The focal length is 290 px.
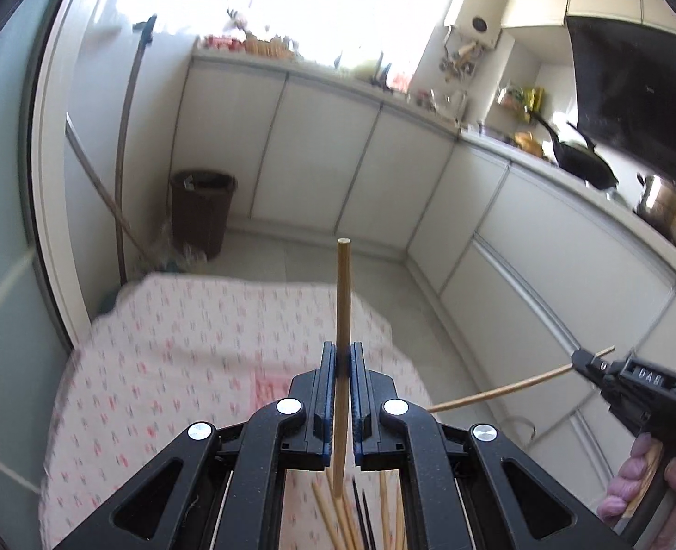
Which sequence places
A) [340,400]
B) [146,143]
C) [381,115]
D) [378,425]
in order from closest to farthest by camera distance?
[378,425], [340,400], [146,143], [381,115]

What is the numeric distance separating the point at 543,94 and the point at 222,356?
6.453 ft

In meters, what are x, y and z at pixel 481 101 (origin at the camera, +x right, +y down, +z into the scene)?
(0.856, -1.052, 1.328)

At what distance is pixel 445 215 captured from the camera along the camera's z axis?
1193 mm

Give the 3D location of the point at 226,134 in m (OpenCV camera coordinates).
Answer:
(-0.444, -0.560, 0.978)

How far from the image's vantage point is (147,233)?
90.1 cm

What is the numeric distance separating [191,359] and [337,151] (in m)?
0.993

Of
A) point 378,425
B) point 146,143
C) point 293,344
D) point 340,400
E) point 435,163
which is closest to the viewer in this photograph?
point 378,425

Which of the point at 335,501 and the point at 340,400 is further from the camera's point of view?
the point at 335,501

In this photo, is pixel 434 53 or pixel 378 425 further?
pixel 434 53

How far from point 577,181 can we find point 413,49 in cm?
135.6

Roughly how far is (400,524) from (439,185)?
4.325ft

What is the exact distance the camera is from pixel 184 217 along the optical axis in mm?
881

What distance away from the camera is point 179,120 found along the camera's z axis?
35.08 inches

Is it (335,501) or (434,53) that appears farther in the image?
(434,53)

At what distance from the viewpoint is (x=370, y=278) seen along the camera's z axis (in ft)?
4.277

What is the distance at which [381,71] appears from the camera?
127.7 centimetres

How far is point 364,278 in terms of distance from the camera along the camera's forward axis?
4.222 feet

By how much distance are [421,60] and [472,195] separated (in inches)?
40.56

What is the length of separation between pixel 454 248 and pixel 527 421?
0.734m

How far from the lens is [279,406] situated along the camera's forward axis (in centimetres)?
7.8

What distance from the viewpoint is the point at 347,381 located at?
117 millimetres

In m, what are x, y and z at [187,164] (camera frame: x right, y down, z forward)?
(-0.626, -0.463, 1.008)
